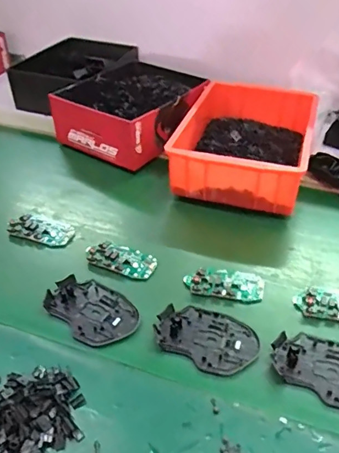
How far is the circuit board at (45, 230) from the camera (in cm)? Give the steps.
Edge pixels: (10, 220), (73, 238)
Real size ≈ 9.4 cm
Size in the image = sqrt((73 - 10)^2 + (238 - 220)^2) = 66 px
Focal length ≈ 430 px
Distance = focal length * real size / size in the image = 430 * 9.4 / 66 = 61.2 cm
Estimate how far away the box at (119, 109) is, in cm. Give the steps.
Edge pixels: (48, 95), (199, 95)
Real size ≈ 28.5 cm
Size in the image = 199 - 48 = 151 px
Distance = focal length * real size / size in the image = 430 * 28.5 / 151 = 81.2 cm
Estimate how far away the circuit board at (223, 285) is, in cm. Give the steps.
Edge pixels: (183, 278), (263, 291)
Real size ≈ 10.3 cm
Size in the image = sqrt((263 - 183)^2 + (291 - 278)^2) = 81 px
Distance = focal length * real size / size in the image = 430 * 10.3 / 81 = 54.7 cm
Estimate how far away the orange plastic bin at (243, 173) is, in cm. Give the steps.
Edge pixels: (166, 141), (307, 167)
Real size ≈ 24.5 cm
Size in the image = sqrt((307 - 166)^2 + (167 - 141)^2) = 143 px
Distance = focal length * real size / size in the image = 430 * 24.5 / 143 = 73.7 cm
